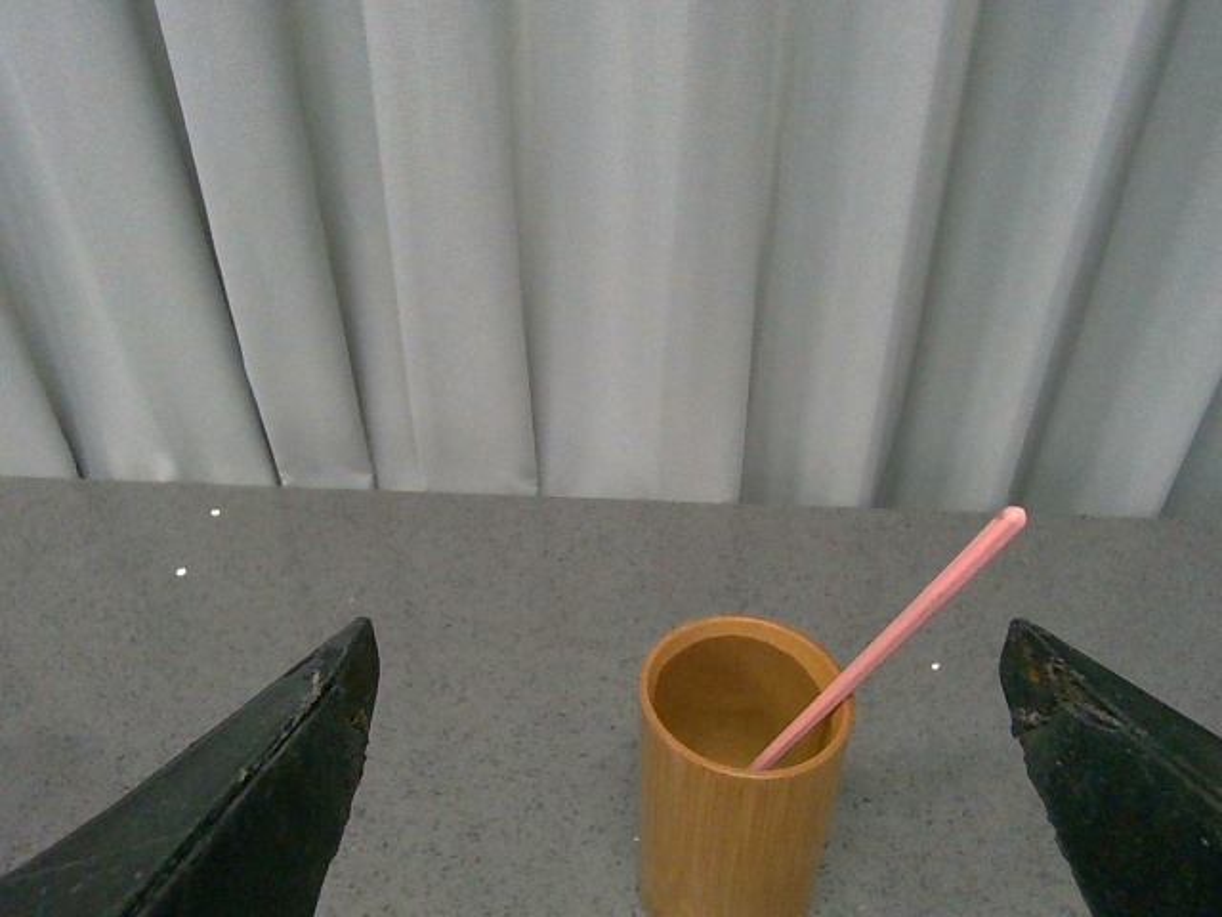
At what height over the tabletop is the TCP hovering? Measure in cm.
approximately 28.1 centimeters
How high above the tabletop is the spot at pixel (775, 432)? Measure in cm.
approximately 4.4 centimeters
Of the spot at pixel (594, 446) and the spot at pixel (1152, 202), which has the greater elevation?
the spot at pixel (1152, 202)
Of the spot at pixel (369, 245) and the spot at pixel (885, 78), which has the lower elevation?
the spot at pixel (369, 245)
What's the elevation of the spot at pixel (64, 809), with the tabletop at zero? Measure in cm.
approximately 0.0 centimeters
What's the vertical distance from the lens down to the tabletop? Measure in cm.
approximately 35.2 centimeters
